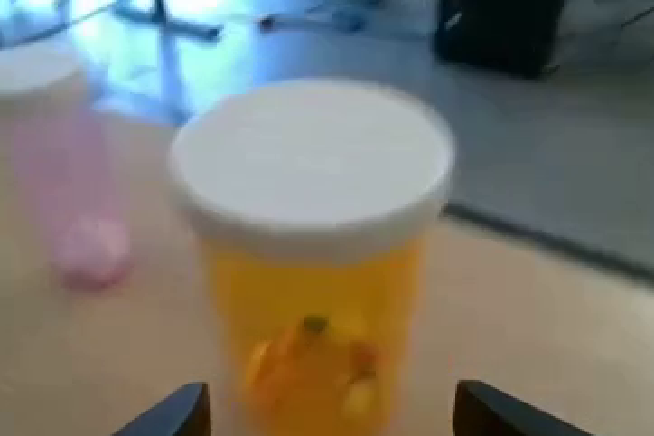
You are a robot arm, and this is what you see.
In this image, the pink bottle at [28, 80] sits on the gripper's left.
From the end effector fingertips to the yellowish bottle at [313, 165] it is 1.8 in.
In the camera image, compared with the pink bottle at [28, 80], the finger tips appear lower.
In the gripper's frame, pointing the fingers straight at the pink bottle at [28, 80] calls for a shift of 2.7 in left and 2.2 in up.
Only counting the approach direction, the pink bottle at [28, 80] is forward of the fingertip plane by 1.6 in.
